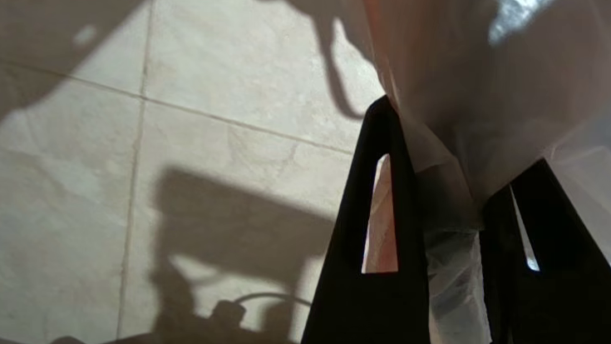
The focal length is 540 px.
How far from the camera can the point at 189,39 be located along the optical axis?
38.4cm

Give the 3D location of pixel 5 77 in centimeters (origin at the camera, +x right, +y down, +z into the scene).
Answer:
(-21.3, -6.9, 42.1)

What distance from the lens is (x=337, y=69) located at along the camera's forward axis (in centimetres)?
38.1

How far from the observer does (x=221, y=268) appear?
0.497m

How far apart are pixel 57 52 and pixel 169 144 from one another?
99 millimetres

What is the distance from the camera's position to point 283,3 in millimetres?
360

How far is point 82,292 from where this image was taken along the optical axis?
534mm

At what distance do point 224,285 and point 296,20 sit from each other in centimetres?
25.7

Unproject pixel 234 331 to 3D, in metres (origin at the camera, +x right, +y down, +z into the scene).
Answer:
(-0.064, 0.151, 0.540)

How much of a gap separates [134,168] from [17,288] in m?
0.188

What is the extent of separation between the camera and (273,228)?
1.527 feet

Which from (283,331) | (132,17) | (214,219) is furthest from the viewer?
(283,331)

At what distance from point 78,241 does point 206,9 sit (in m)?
0.246

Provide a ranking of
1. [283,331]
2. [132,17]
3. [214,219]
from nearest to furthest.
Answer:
[132,17], [214,219], [283,331]

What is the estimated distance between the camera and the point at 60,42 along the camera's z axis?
399mm

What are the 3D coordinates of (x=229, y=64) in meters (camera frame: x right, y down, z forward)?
(-0.052, -0.076, 0.390)

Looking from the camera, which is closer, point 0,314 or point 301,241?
point 301,241

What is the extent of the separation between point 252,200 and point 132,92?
0.122 m

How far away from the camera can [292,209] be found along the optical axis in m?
0.452

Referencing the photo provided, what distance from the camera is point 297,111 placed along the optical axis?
1.321ft

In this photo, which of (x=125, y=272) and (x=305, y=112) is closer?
(x=305, y=112)

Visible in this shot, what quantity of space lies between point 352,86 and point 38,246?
1.028ft

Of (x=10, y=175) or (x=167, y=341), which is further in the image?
(x=167, y=341)
